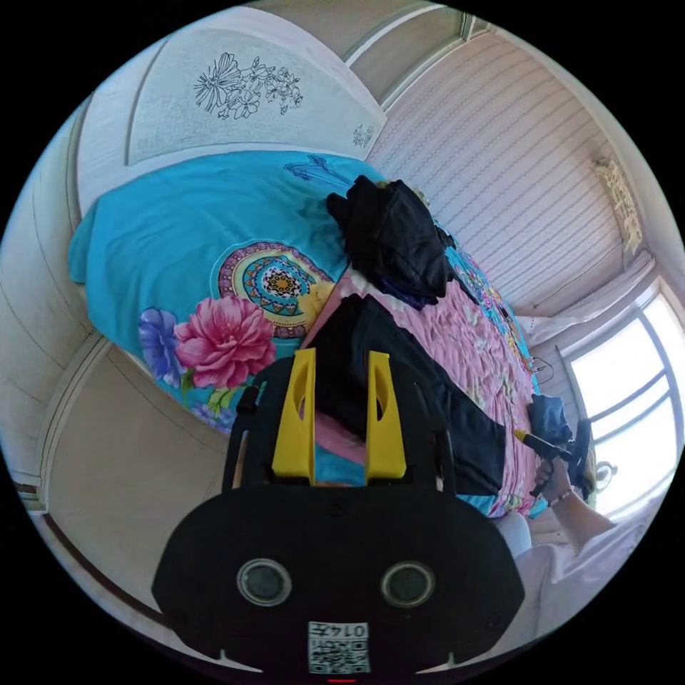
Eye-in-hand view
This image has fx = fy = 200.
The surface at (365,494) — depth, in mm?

The depth is 50mm.

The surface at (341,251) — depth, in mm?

The depth is 535mm.

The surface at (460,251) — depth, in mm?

The depth is 1878mm.

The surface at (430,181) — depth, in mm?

The depth is 1713mm.

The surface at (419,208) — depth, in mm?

The depth is 564mm.

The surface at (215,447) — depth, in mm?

The depth is 755mm.

